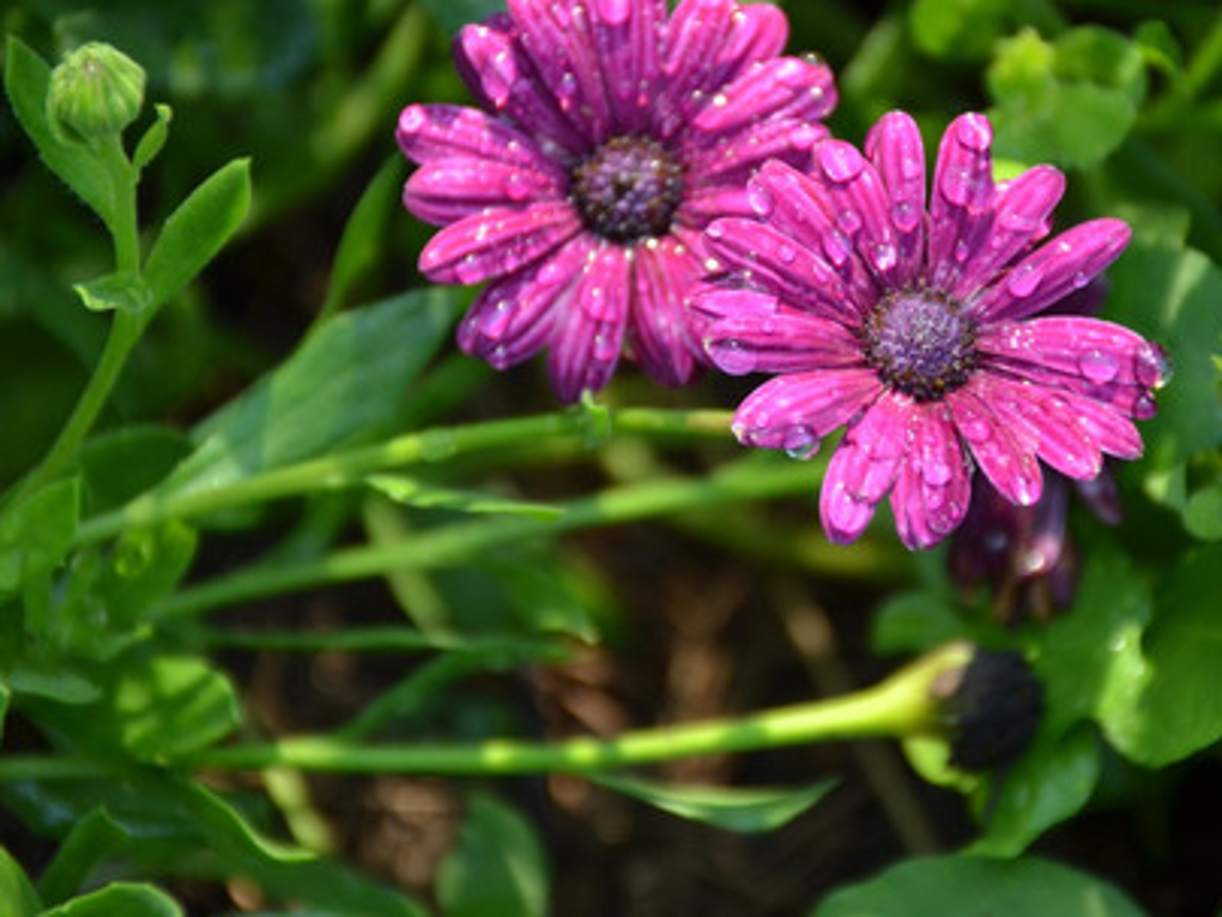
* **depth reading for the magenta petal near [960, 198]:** 31.1 centimetres.
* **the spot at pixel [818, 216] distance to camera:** 30.9 centimetres.
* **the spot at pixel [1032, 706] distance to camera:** 34.9 centimetres.
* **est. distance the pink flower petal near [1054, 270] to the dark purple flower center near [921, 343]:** 1.6 centimetres.
